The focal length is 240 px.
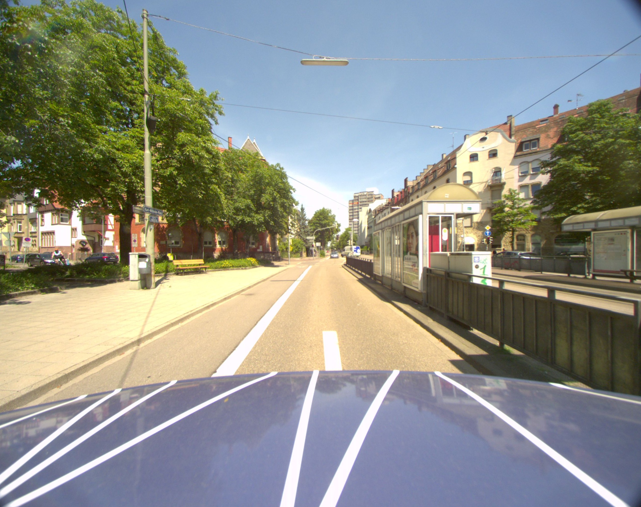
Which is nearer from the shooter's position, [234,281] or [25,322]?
[25,322]

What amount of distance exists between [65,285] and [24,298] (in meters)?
4.65

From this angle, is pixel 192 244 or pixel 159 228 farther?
pixel 192 244

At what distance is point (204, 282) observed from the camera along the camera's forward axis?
38.5 ft

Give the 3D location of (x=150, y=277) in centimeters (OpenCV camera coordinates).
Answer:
(-620, 89, 850)

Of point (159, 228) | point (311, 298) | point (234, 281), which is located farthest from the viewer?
point (159, 228)

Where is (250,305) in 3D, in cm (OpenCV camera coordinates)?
(-219, 161, 739)

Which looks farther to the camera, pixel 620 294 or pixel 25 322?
pixel 620 294

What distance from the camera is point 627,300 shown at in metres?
7.62

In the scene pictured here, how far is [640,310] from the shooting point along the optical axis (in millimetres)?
6344

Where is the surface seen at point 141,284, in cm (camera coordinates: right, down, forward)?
(-650, 112, 849)

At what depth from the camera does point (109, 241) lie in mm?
40848

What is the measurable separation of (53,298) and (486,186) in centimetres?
4687

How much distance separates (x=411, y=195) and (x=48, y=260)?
63.7 m

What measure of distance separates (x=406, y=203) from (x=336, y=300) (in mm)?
61687

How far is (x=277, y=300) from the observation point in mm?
8051

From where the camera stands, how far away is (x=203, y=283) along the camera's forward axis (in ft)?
36.8

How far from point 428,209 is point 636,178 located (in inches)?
929

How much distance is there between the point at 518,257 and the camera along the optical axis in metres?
14.7

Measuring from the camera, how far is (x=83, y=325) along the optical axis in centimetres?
497

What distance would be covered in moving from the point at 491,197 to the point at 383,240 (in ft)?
122

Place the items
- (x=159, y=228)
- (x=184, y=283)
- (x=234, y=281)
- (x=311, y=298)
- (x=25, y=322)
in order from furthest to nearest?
(x=159, y=228) → (x=234, y=281) → (x=184, y=283) → (x=311, y=298) → (x=25, y=322)

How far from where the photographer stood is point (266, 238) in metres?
40.5
